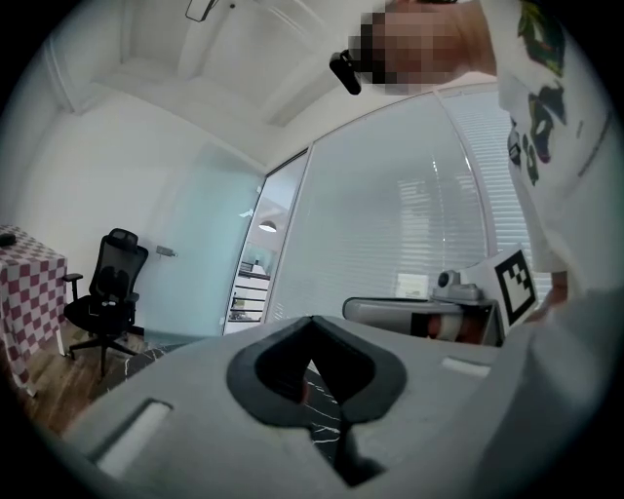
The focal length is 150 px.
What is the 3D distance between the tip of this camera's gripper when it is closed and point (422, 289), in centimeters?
53.6

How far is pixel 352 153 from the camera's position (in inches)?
34.54

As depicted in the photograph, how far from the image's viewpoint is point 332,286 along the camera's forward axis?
721 mm

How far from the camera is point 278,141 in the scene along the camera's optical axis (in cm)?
218.4

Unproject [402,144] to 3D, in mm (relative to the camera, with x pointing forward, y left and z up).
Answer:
(638, -490, 570)

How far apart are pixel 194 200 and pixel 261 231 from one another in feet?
3.929

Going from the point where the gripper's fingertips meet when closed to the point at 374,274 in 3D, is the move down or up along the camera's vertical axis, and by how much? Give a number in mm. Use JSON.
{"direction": "down", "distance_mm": 59}

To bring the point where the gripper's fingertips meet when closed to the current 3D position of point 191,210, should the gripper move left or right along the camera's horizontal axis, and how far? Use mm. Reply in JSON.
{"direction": "left", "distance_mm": 1347}

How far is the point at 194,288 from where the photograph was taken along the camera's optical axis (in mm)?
1377

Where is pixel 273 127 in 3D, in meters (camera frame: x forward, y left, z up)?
(2.112, 0.690, 2.128)

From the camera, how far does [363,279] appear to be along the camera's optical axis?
0.629m

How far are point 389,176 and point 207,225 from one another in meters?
1.800

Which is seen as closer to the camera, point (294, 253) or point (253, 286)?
point (294, 253)

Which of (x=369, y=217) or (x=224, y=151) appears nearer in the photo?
(x=369, y=217)

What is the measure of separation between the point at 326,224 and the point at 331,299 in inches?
16.84

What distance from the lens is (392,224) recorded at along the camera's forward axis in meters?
0.600

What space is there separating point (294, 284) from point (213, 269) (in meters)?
1.250

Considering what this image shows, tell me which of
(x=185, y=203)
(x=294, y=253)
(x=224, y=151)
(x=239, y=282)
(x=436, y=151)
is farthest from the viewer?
(x=239, y=282)

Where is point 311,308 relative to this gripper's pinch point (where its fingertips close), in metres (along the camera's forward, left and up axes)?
(0.653, 0.015, -0.273)

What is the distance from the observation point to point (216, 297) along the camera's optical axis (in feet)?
5.147

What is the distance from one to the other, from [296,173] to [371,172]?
124.0 cm

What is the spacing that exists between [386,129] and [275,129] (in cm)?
225.2

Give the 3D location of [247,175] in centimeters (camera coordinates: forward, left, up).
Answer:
(177.9, 88.7, 97.9)

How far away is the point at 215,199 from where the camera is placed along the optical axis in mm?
1522

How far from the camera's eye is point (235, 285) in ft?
5.723

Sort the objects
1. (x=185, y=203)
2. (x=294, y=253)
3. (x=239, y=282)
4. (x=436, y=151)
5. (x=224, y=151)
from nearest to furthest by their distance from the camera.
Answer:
(x=436, y=151) → (x=294, y=253) → (x=185, y=203) → (x=224, y=151) → (x=239, y=282)
